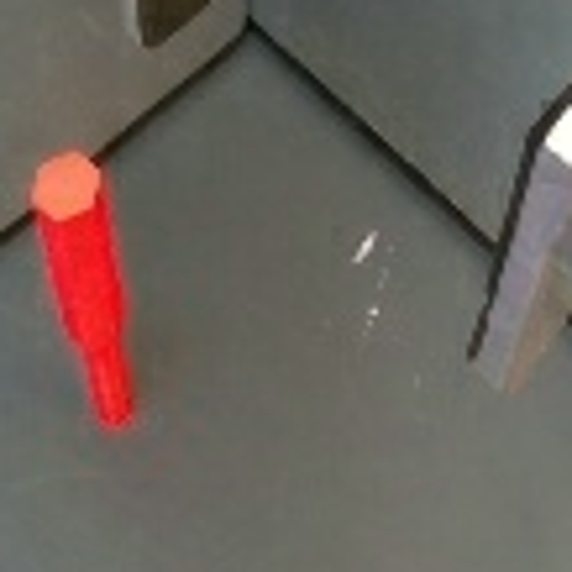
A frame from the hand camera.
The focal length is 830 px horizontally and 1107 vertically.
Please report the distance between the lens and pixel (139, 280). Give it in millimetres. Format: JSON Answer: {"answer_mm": 368}
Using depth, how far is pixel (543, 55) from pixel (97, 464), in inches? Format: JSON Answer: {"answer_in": 9.0}
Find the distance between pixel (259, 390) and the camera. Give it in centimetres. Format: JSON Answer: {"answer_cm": 34.2}
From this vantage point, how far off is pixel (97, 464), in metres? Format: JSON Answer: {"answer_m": 0.324}
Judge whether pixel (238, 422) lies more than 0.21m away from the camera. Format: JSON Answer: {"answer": true}
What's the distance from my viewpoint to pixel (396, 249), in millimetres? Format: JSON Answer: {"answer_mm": 380}
